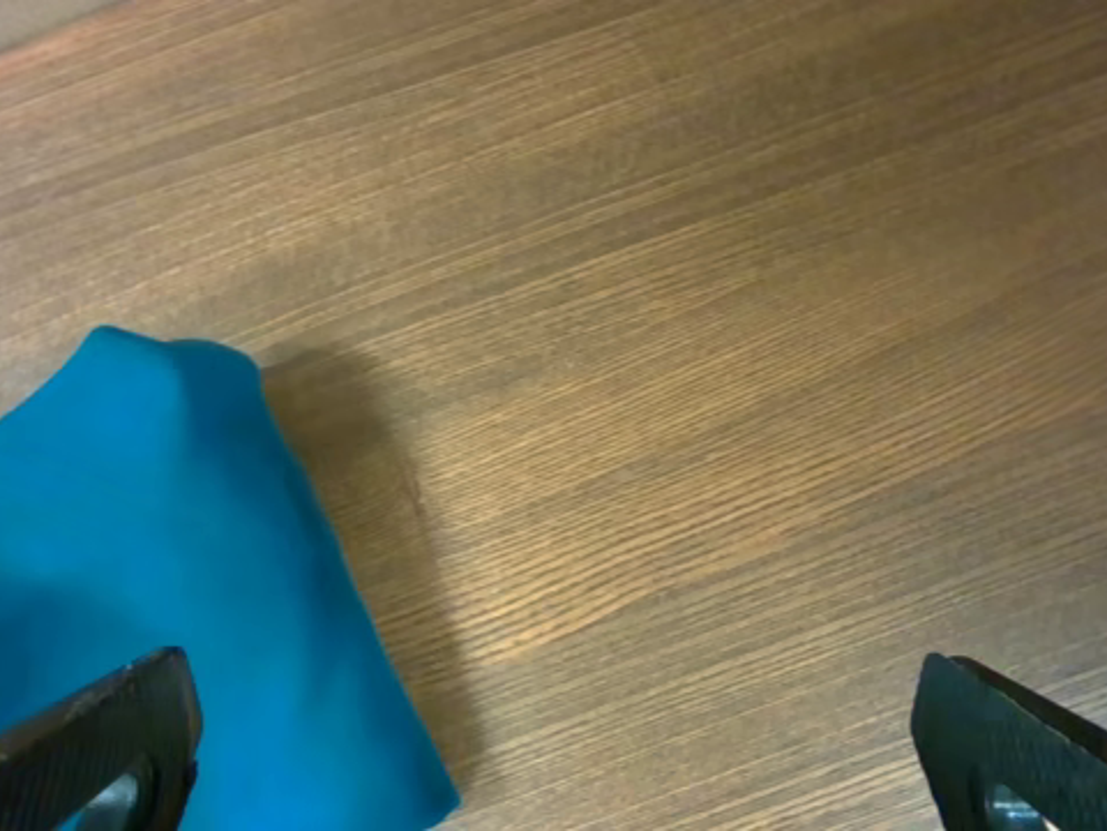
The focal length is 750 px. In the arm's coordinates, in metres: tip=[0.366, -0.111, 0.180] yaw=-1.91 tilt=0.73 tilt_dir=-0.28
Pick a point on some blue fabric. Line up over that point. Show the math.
Blue fabric: pixel (88, 538)
Going straight down, the gripper lands at: (602, 662)
Offset right in the picture ≈ -0.185 m
Offset up in the picture ≈ 0.040 m
Picture right, in the arm's axes = (cos(yaw), sin(yaw)) = (cos(-1.91), sin(-1.91)) = (-0.333, -0.943)
Picture up, in the arm's axes = (-sin(yaw), cos(yaw)) = (0.943, -0.333)
Move = offset right × picture right + offset up × picture up = -0.185 × (-0.333, -0.943) + 0.040 × (0.943, -0.333) = (0.099, 0.161) m
Goal = tip + move = (0.366, -0.111) + (0.099, 0.161) = (0.465, 0.050) m
Length of the move = √(0.099² + 0.161²) = 0.189 m
Already lined up (within 0.02 m)? 0.189 ≥ 0.02, so no
